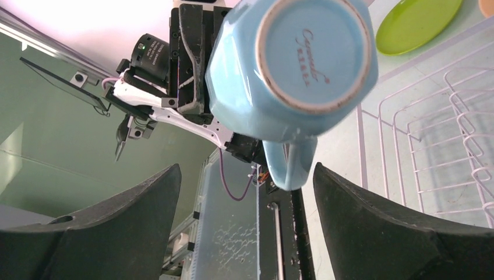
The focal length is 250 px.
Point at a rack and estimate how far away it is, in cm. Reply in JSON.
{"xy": [426, 119], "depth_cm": 37.6}
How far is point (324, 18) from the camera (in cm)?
9.2
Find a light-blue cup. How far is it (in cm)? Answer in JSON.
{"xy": [292, 70], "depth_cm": 9.1}
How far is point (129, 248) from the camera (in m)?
0.083
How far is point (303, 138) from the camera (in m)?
0.105
